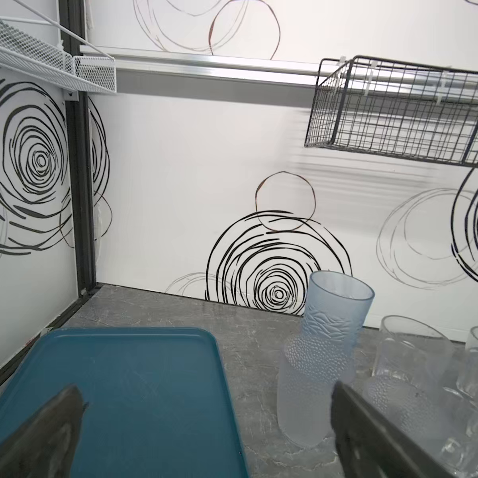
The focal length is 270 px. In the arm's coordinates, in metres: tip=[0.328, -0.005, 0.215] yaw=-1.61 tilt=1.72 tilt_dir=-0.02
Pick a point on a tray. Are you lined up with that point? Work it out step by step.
Tray: at (137, 373)
Going straight down, the gripper lands: below the picture
Gap right in the picture ≈ -0.075 m
Gap up in the picture ≈ 0.233 m
Picture right, in the arm's axes = (cos(yaw), sin(yaw)) = (cos(-1.61), sin(-1.61)) = (-0.039, -0.999)
Picture up, in the arm's axes = (-sin(yaw), cos(yaw)) = (0.999, -0.039)
Move = gap right · picture right + gap up · picture up = -0.075 · (-0.039, -0.999) + 0.233 · (0.999, -0.039) = (0.236, 0.066) m
New position = tip + move = (0.328, -0.005) + (0.236, 0.066) = (0.564, 0.061) m
Length of the move = √(0.236² + 0.066²) = 0.245 m
Lined up (within 0.02 m)? 0.245 ≥ 0.02, so no
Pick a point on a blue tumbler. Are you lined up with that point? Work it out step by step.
Blue tumbler: at (338, 315)
Going straight down, the gripper lands: below the picture
Gap right in the picture ≈ 0.185 m
Gap up in the picture ≈ 0.230 m
Picture right, in the arm's axes = (cos(yaw), sin(yaw)) = (cos(-1.61), sin(-1.61)) = (-0.039, -0.999)
Picture up, in the arm's axes = (-sin(yaw), cos(yaw)) = (0.999, -0.039)
Move = gap right · picture right + gap up · picture up = 0.185 · (-0.039, -0.999) + 0.230 · (0.999, -0.039) = (0.223, -0.194) m
New position = tip + move = (0.328, -0.005) + (0.223, -0.194) = (0.551, -0.199) m
Length of the move = √(0.223² + (-0.194)²) = 0.296 m
Lined up (within 0.02 m)? 0.296 ≥ 0.02, so no
